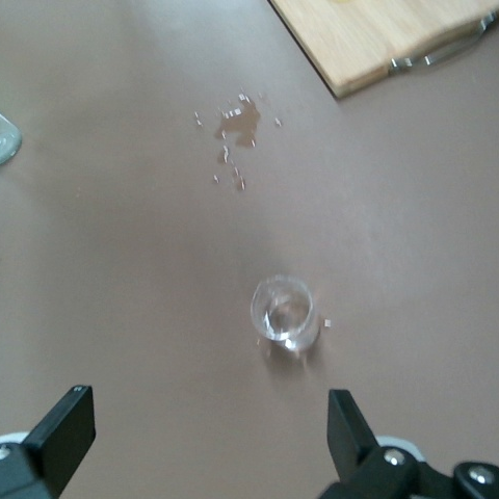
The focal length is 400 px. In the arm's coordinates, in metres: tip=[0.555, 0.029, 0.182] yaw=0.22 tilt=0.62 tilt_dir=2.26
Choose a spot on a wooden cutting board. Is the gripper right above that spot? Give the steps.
Wooden cutting board: pixel (352, 38)
Spot straight below the gripper: (298, 415)
Error right in the picture ≈ 0.095 m
Error up in the picture ≈ 0.387 m
Picture right, in the arm's axes = (cos(yaw), sin(yaw)) = (cos(0.22), sin(0.22)) = (0.976, 0.218)
Picture up, in the arm's axes = (-sin(yaw), cos(yaw)) = (-0.218, 0.976)
Move = error right * picture right + error up * picture up = 0.095 * (0.976, 0.218) + 0.387 * (-0.218, 0.976) = (0.008, 0.398) m
Target = tip + move = (0.555, 0.029) + (0.008, 0.398) = (0.563, 0.427) m
Distance to move = sqrt(0.008^2 + 0.398^2) = 0.398 m
Lined up (within 0.02 m)? 0.398 >= 0.02, so no
